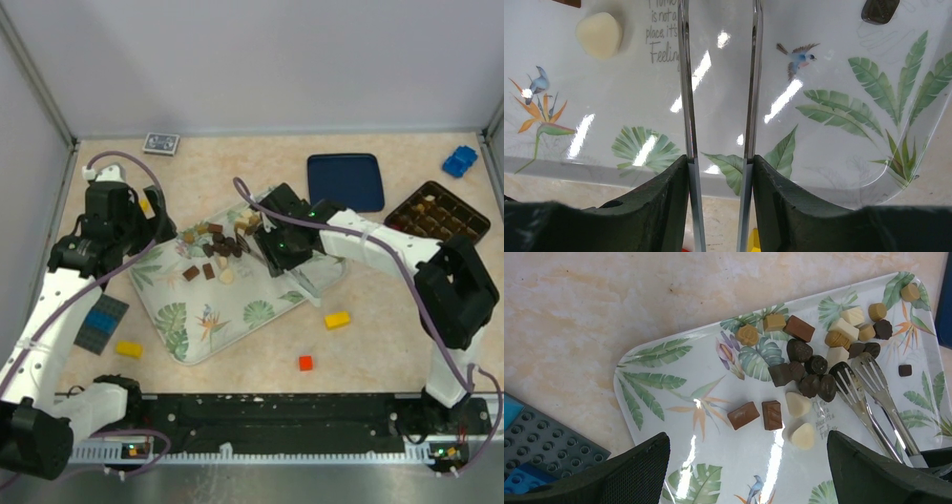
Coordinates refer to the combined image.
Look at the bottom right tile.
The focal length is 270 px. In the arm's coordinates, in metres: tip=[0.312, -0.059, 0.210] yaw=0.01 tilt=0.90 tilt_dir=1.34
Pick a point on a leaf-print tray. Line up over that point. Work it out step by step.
Leaf-print tray: pixel (666, 377)
Spot straight below the gripper: (703, 418)
Offset right in the picture: about -0.043 m
Offset up in the picture: about 0.047 m
Picture right, in the arm's axes = (cos(yaw), sin(yaw)) = (cos(0.01), sin(0.01)) = (1.000, 0.010)
Picture up, in the arm's axes = (-sin(yaw), cos(yaw)) = (-0.010, 1.000)
Move = offset right * picture right + offset up * picture up = -0.043 * (1.000, 0.010) + 0.047 * (-0.010, 1.000) = (-0.043, 0.047) m
Goal = tip + move = (0.312, -0.059) + (-0.043, 0.047) = (0.269, -0.012) m
Length of the move = sqrt((-0.043)^2 + 0.047^2) = 0.064 m
Lined up to begin with (within 0.02 m)? 0.064 >= 0.02, so no
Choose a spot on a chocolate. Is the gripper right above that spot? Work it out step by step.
Chocolate: pixel (817, 365)
Spot straight below the gripper: (703, 418)
Offset right in the picture: about 0.143 m
Offset up in the picture: about 0.067 m
Picture right, in the arm's axes = (cos(yaw), sin(yaw)) = (cos(0.01), sin(0.01)) = (1.000, 0.010)
Picture up, in the arm's axes = (-sin(yaw), cos(yaw)) = (-0.010, 1.000)
Move = offset right * picture right + offset up * picture up = 0.143 * (1.000, 0.010) + 0.067 * (-0.010, 1.000) = (0.142, 0.068) m
Goal = tip + move = (0.312, -0.059) + (0.142, 0.068) = (0.454, 0.009) m
Length of the move = sqrt(0.142^2 + 0.068^2) = 0.157 m
Lined up (within 0.02 m)? 0.157 >= 0.02, so no
